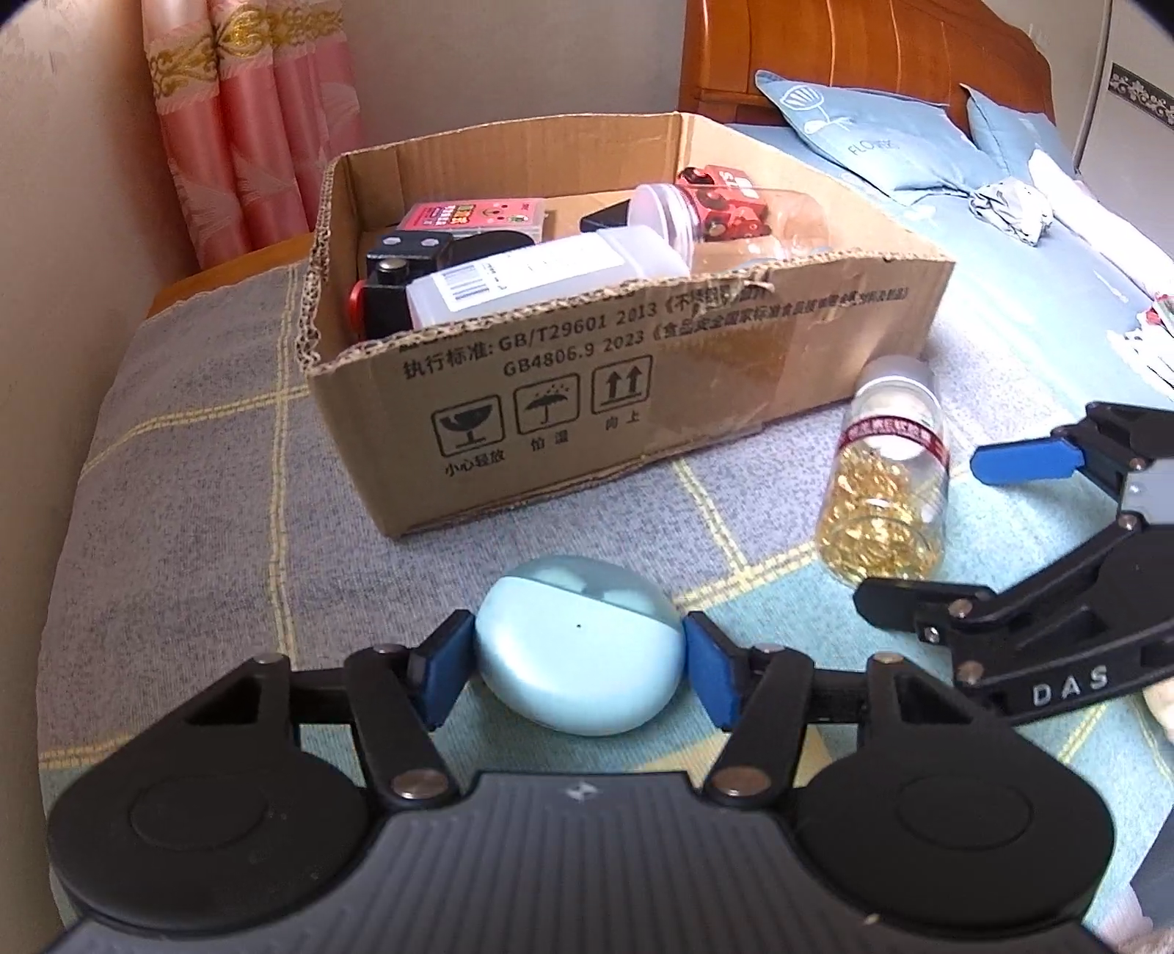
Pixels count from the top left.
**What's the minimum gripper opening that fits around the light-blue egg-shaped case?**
My estimate is 5.3 cm.

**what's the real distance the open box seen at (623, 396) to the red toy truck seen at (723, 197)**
18.6 cm

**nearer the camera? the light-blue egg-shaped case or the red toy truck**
It's the light-blue egg-shaped case.

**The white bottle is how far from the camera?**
Its depth is about 14.8 cm.

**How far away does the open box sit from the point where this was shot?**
Roughly 16.9 cm from the viewpoint.

